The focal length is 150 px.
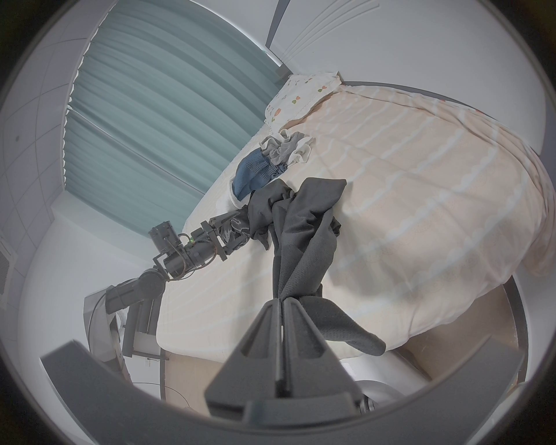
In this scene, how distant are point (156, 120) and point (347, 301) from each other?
2079 mm

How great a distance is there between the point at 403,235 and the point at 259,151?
0.47m

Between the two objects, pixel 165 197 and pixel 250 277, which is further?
pixel 165 197

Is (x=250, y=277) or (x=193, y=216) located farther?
(x=193, y=216)

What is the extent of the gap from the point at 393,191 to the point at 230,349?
20.33 inches

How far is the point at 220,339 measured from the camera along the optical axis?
0.35 metres

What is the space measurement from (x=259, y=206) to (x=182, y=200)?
80.72 inches

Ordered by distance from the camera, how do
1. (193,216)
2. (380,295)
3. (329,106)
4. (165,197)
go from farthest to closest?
(165,197) > (193,216) > (329,106) > (380,295)

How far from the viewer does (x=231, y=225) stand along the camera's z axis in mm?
502

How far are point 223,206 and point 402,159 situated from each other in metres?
0.56

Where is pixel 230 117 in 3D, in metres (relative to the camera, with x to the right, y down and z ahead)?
(-0.483, -1.086, 1.323)

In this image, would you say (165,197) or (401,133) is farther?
(165,197)

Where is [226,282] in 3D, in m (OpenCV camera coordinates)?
(-0.171, 0.199, 0.464)

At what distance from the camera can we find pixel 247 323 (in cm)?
31.5

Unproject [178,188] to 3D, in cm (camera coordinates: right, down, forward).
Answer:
(-134.2, -46.5, 178.8)

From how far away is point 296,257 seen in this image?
144 mm

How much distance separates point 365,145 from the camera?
301 mm

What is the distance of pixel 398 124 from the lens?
25.0cm

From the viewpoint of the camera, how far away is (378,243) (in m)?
0.20

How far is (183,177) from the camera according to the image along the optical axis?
1.70 metres

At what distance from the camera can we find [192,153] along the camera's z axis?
1.51 metres

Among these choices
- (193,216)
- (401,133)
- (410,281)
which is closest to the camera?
(410,281)

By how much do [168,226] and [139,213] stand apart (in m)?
2.65
